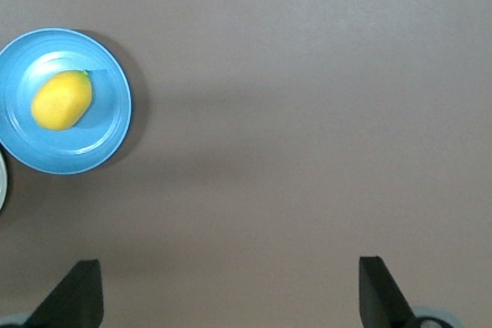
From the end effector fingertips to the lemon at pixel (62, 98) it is 43.7 centimetres.
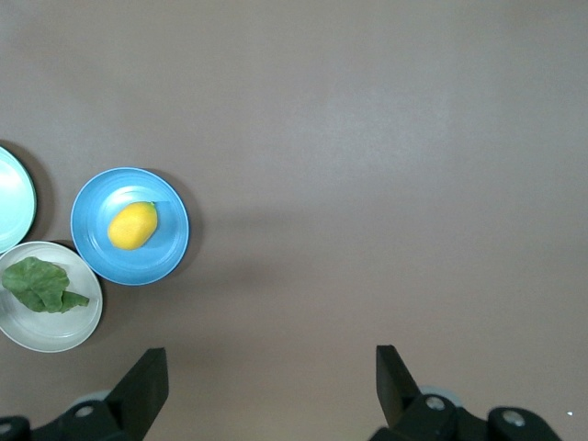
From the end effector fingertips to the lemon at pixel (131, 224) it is 44.2 centimetres.
